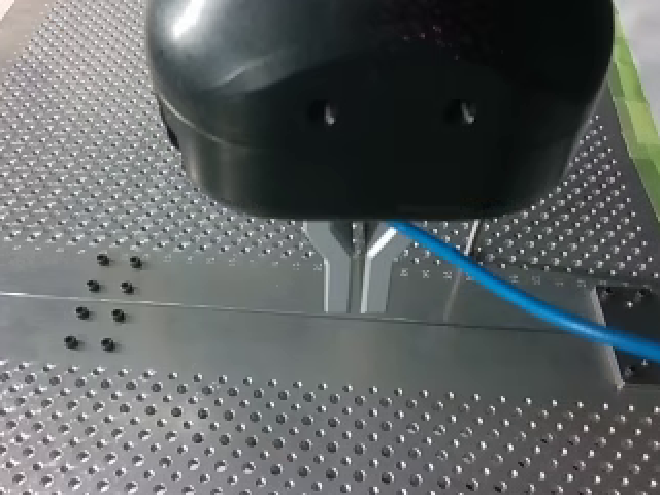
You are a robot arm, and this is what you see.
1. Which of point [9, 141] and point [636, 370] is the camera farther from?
point [9, 141]
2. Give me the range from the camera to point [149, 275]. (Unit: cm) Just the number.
56.1
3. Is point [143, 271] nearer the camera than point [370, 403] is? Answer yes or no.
no
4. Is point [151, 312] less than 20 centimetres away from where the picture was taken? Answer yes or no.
no
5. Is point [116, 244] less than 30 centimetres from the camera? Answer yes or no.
no
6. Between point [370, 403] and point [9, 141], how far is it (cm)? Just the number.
48.8
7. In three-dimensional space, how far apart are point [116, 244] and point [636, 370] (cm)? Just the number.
46.5
